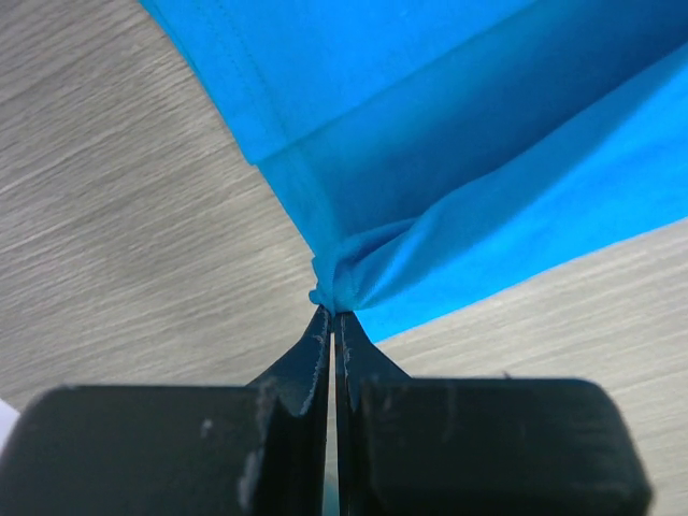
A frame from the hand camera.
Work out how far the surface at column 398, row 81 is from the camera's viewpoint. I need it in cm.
16.3 centimetres
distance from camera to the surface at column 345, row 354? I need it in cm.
9.8 centimetres
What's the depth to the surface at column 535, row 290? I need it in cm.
22.4 centimetres
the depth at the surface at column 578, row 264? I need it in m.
0.216 metres
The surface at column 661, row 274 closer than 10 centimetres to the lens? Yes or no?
no
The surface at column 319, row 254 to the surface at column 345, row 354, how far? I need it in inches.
4.3 inches
